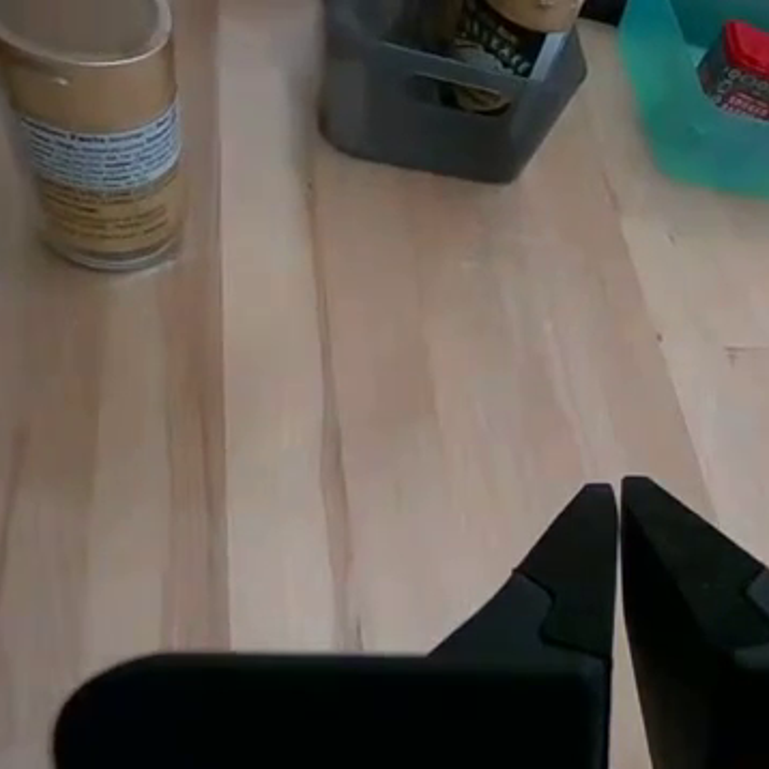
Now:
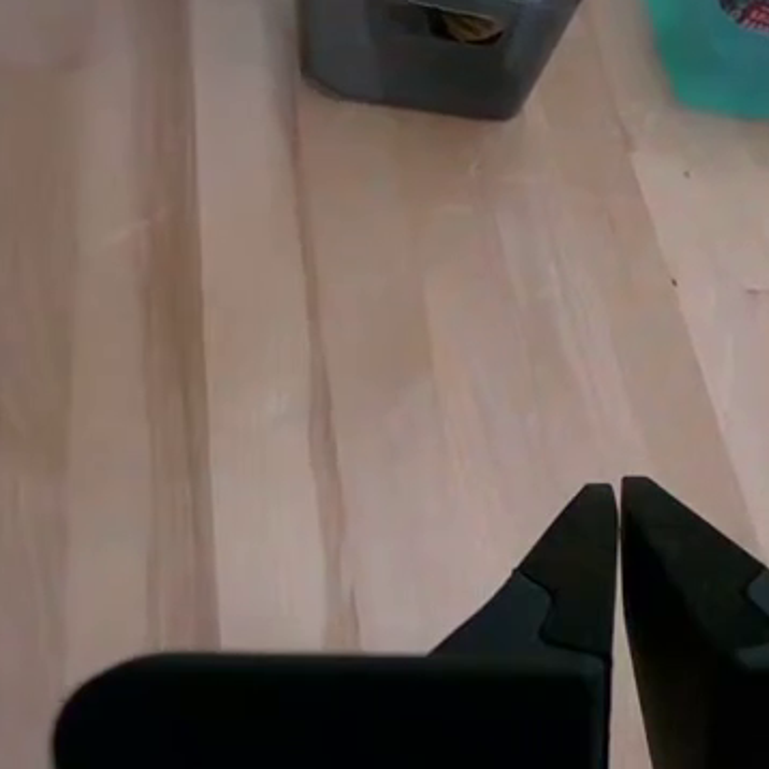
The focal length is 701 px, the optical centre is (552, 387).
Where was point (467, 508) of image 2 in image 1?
[467, 542]
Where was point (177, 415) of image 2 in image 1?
[195, 445]
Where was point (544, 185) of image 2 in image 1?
[541, 245]
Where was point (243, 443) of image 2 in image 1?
[258, 474]
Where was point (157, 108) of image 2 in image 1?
[185, 159]
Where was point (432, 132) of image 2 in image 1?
[439, 192]
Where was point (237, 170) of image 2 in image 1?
[258, 219]
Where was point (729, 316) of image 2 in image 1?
[709, 371]
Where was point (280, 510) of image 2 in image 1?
[291, 539]
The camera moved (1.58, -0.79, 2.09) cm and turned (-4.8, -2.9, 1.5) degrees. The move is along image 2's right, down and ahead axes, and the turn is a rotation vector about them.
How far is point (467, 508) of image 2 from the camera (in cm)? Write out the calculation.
Match in image 1: (467, 542)
Lens distortion: small
Corrected for the turn = (467, 542) rotated by (4.8, 2.9, -1.5) degrees = (507, 482)
Disparity in x = 507 - 467 = 40 px
Pixels from centre = 507 - 552 = -45 px
Depth = (focal length × move right - pixels from centre × move ahead) / disparity = (701 × 1.58 - (-45) × 2.09) / 40 = (1107.58 - (-94.05)) / 40 = 1201.63 / 40 = 30.0 cm
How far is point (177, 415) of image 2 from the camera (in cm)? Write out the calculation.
Match in image 1: (195, 445)
Lens distortion: small
Corrected for the turn = (195, 445) rotated by (4.8, 2.9, -1.5) degrees = (241, 394)
Disparity in x = 241 - 177 = 64 px
Pixels from centre = 241 - 552 = -311 px
Depth = (focal length × move right - pixels from centre × move ahead) / disparity = (701 × 1.58 - (-311) × 2.09) / 64 = (1107.58 - (-649.99)) / 64 = 1757.57 / 64 = 27.5 cm
